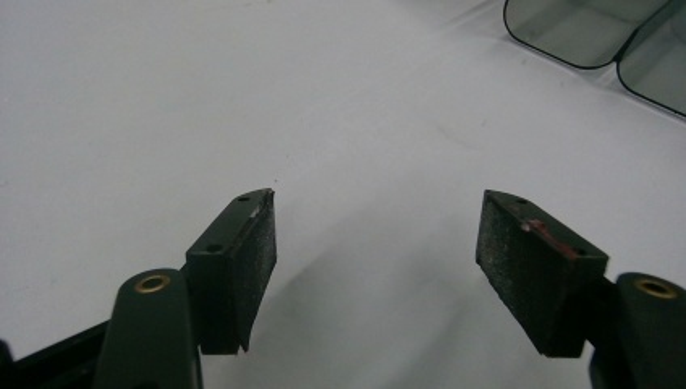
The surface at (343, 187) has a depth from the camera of 5.4 inches.
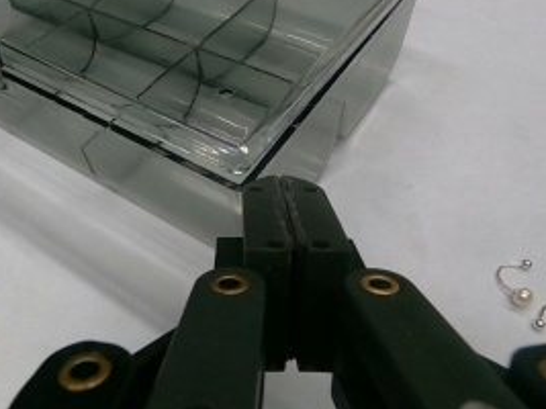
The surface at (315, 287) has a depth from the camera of 3.0 inches.
